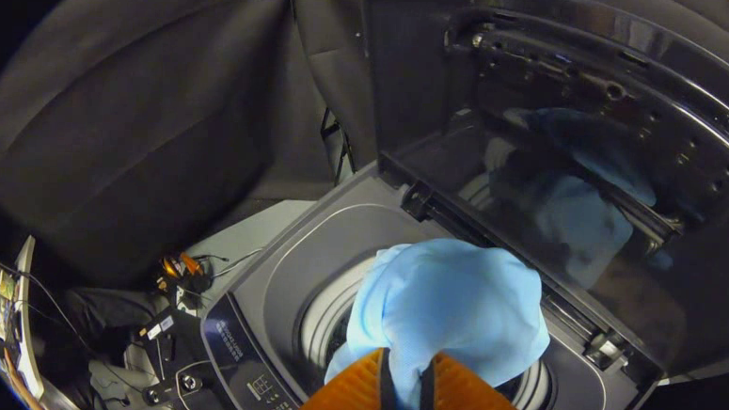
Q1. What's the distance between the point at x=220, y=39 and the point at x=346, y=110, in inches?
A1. 16.7

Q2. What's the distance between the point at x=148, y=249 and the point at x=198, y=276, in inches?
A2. 9.3

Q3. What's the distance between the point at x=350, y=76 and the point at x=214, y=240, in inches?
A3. 34.0

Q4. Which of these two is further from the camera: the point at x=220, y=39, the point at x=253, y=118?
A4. point at x=253, y=118

